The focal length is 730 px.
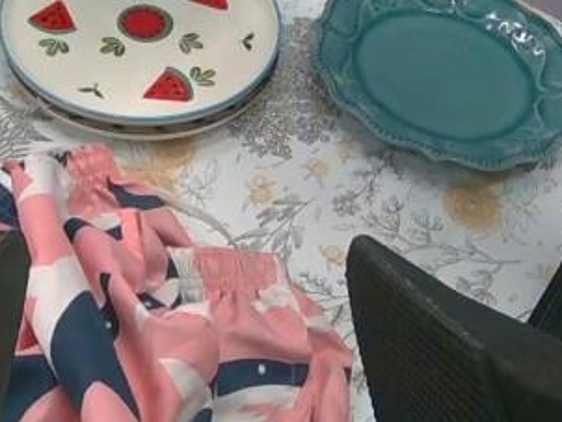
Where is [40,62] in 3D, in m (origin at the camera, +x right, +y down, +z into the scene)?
(-0.168, -0.104, 0.488)

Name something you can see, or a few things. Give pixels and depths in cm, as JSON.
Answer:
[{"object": "pink cloth", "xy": [147, 417], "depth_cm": 30.1}]

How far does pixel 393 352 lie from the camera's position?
0.391ft

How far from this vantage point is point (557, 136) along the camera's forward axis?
0.524m

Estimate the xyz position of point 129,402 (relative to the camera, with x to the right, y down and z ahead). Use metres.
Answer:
(-0.059, 0.075, 0.285)

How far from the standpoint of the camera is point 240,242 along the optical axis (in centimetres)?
45.8

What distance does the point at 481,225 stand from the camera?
0.500 m

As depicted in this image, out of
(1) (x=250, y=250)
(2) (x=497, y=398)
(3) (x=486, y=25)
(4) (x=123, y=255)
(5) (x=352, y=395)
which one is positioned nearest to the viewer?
(2) (x=497, y=398)

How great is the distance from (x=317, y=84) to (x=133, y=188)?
181 mm

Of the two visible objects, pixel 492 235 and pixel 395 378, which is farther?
pixel 492 235

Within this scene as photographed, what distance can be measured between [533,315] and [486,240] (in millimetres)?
54

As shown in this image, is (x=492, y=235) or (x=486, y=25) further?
(x=486, y=25)

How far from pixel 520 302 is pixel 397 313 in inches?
14.91

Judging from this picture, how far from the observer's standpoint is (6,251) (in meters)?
0.130

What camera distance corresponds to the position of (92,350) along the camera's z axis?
28.9 cm

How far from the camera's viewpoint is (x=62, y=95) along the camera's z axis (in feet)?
1.548

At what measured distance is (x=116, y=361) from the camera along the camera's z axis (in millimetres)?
293

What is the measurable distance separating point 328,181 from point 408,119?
81 mm
